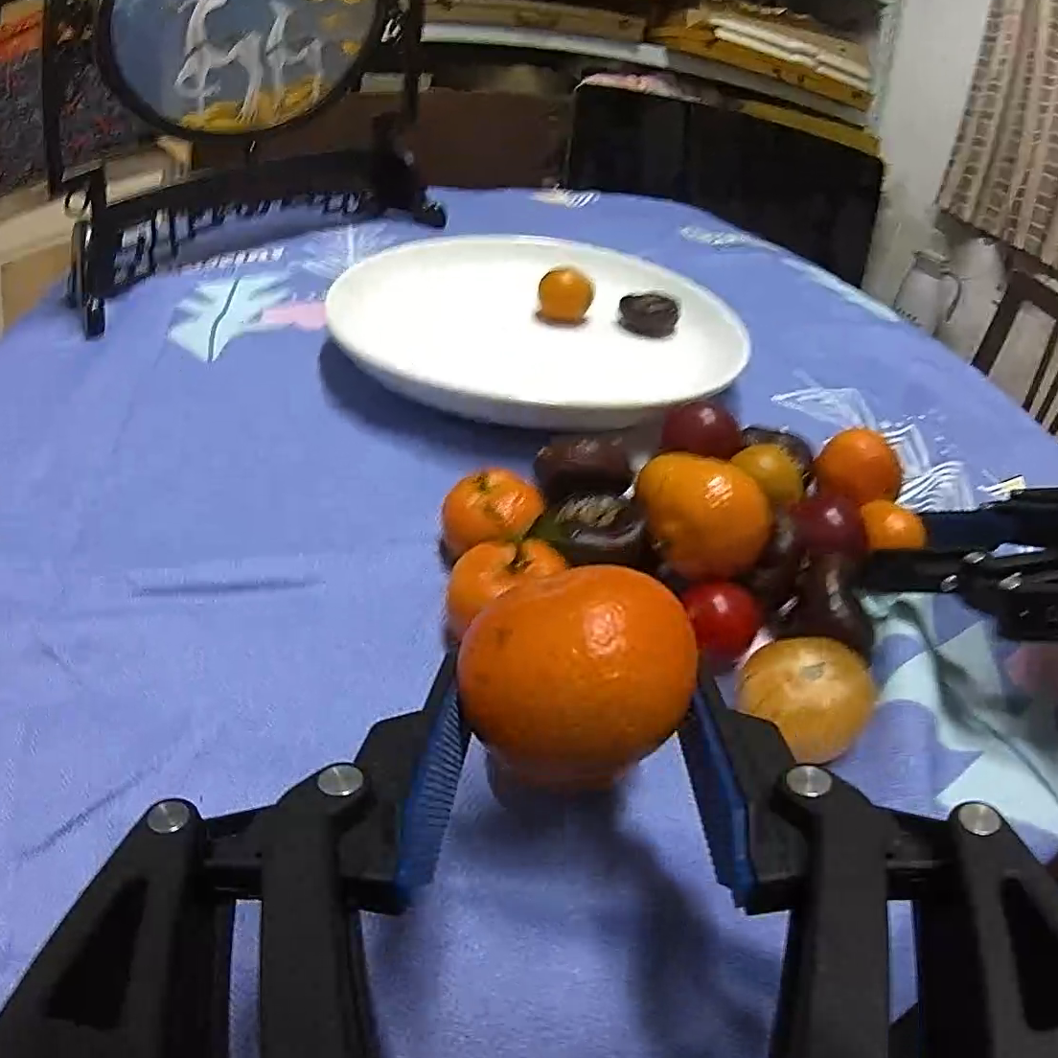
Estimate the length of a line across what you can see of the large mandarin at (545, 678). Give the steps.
Physical span ≈ 4.2 cm
Edge pixels: (459, 682), (696, 672)
Apparent span = sqrt((696 - 459)^2 + (682 - 672)^2) = 237 px
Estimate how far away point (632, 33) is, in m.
1.05
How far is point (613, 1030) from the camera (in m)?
0.10
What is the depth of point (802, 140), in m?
1.25
